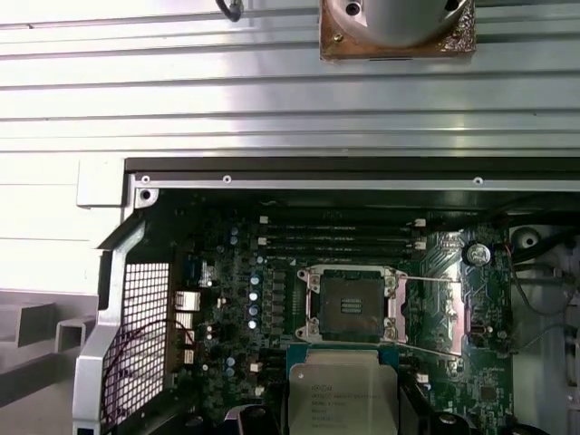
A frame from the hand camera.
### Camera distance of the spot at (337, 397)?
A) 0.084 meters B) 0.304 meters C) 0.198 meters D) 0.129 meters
D

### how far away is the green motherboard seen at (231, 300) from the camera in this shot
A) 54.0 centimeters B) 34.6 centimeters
B

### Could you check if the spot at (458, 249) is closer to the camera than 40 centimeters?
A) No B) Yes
B

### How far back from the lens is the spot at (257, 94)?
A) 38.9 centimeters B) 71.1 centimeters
A

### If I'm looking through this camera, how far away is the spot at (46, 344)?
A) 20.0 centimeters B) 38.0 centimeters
B

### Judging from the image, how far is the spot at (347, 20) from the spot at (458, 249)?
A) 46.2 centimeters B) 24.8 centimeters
B

